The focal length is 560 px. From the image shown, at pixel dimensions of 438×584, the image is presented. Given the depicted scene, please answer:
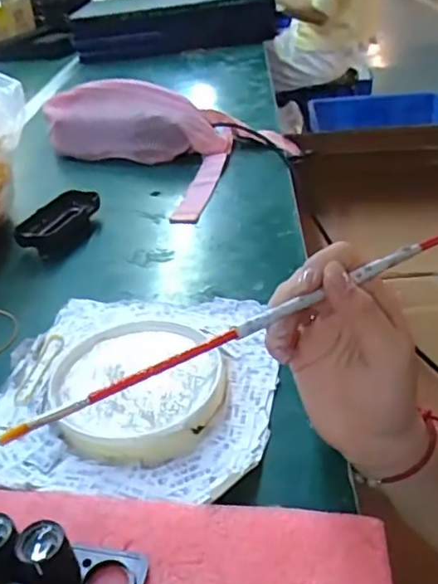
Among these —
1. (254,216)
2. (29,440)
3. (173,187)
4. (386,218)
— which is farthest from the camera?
(386,218)

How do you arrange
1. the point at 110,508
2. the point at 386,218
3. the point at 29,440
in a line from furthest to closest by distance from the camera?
the point at 386,218 > the point at 29,440 > the point at 110,508

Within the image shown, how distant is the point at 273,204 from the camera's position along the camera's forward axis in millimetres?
625

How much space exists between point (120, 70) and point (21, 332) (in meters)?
1.109

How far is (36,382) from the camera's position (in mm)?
407

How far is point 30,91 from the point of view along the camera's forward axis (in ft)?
5.400

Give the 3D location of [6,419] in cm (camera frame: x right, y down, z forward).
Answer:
(-14.8, 8.8, 37.9)

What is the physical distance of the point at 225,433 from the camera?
352mm

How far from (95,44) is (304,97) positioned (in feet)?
3.254

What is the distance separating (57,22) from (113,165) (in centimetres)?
133.2

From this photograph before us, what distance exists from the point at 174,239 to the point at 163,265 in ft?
0.166

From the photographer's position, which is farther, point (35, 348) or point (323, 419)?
point (35, 348)

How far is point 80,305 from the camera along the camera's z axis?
486 millimetres

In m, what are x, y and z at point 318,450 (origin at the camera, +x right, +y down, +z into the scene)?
(0.059, 0.095, 0.332)

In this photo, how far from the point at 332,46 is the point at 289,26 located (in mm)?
167

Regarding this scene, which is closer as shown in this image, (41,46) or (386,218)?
(386,218)

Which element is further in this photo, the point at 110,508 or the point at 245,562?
the point at 110,508

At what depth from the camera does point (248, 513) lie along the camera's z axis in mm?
292

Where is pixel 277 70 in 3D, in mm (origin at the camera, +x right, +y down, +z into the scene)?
(209, -794, 2049)

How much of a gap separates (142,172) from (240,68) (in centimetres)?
49.3

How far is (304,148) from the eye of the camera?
751 millimetres

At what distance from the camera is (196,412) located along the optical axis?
35.0 centimetres

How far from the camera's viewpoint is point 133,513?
0.300 metres
